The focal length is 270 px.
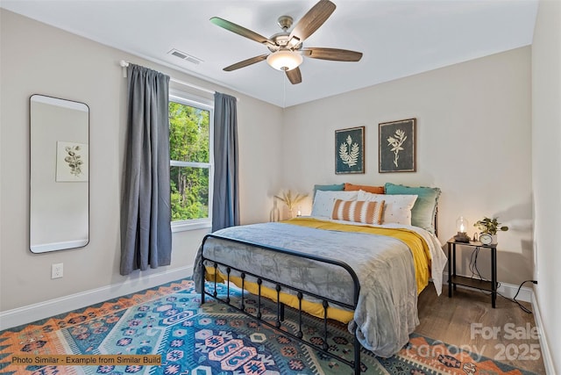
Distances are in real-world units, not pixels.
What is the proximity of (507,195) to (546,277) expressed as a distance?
1290 mm

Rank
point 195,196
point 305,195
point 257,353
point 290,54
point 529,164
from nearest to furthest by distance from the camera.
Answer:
point 257,353
point 290,54
point 529,164
point 195,196
point 305,195

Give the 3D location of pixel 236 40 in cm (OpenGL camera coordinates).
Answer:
(-43, 141, -260)

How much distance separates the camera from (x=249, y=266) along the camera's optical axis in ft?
6.94

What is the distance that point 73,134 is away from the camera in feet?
8.15

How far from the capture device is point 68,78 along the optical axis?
8.10ft

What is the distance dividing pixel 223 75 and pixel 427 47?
2320 mm

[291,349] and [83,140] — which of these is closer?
[291,349]

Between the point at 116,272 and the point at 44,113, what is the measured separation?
5.29ft

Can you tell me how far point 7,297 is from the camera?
2.15 meters

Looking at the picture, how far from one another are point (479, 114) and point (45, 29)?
14.0 ft

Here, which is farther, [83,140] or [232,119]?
[232,119]

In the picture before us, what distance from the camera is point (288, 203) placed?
4492mm

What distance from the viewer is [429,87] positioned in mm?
3270

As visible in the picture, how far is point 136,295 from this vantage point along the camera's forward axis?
2812 millimetres

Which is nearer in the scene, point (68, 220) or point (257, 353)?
point (257, 353)

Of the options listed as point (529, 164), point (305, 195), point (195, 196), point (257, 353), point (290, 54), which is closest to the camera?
point (257, 353)

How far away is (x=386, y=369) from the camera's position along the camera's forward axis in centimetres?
168

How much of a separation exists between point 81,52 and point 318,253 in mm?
2825

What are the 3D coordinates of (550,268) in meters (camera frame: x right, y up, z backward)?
(1.63, -0.49, -1.63)

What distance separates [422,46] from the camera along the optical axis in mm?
2709

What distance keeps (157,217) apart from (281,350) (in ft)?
6.27

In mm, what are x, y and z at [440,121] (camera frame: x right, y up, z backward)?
(1892, 778, -3191)
